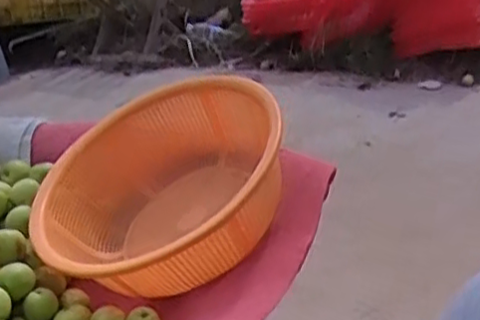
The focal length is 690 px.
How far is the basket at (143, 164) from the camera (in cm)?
68.1
